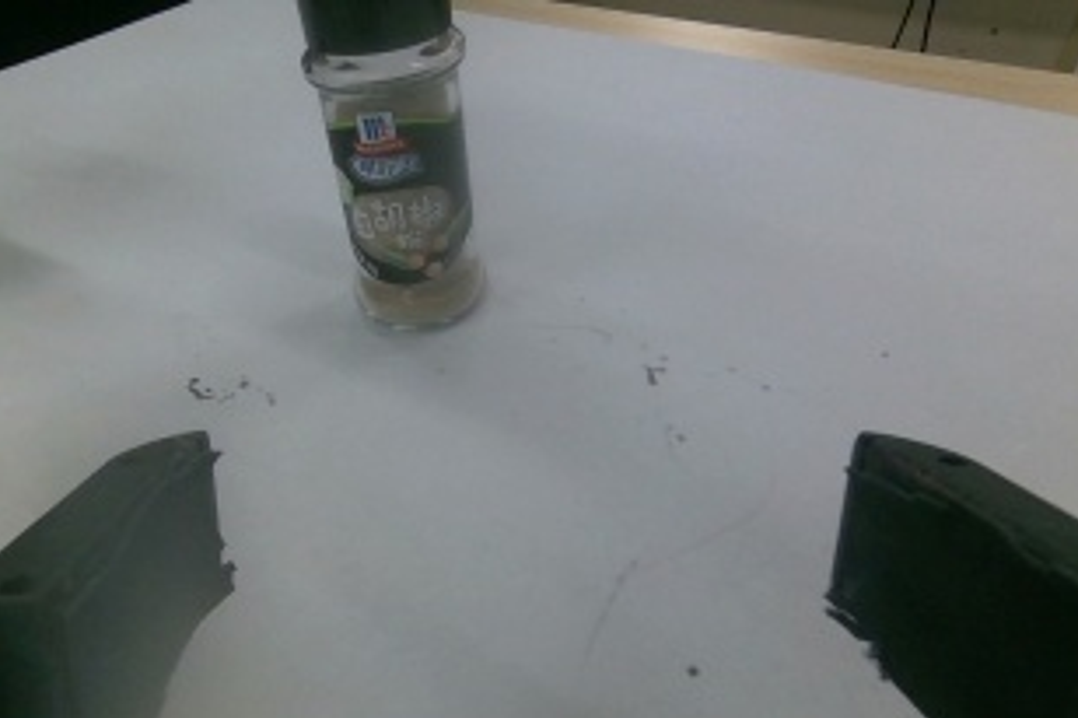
A grasp on the dark label requires a jaw opening of about 3.4 cm.
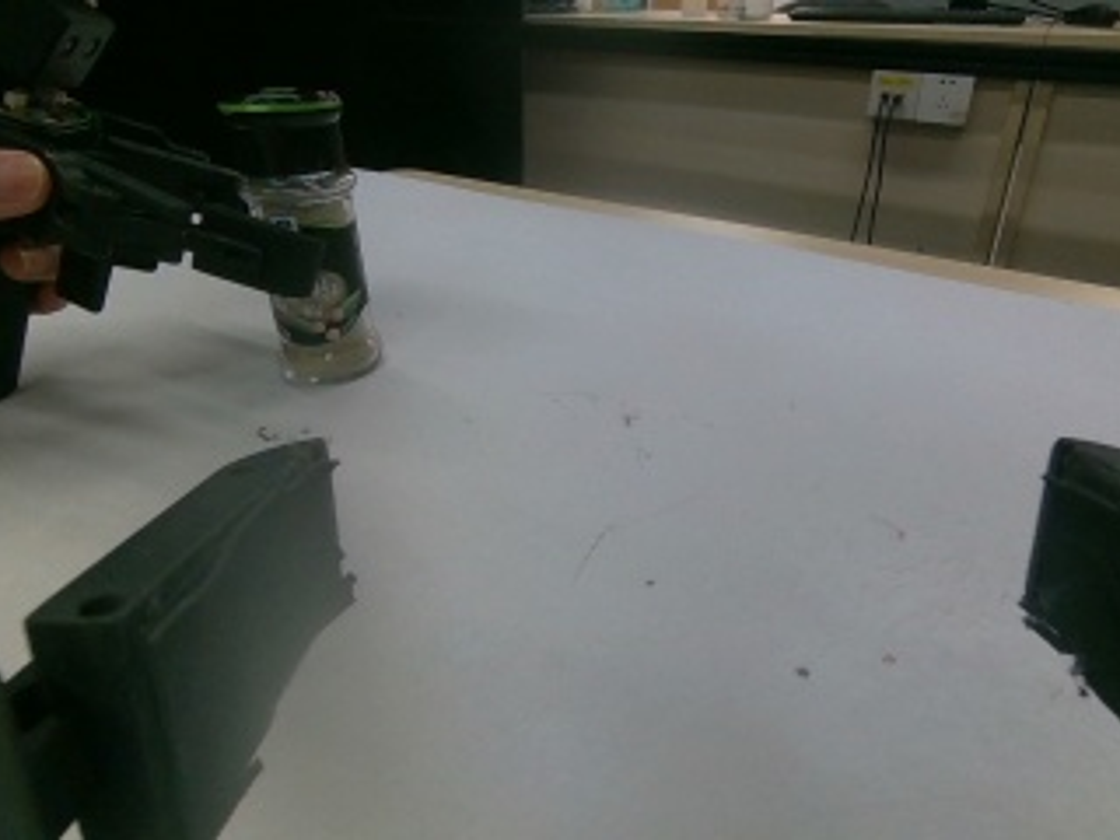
A grasp on the black lid requires a jaw opening of about 3.8 cm.
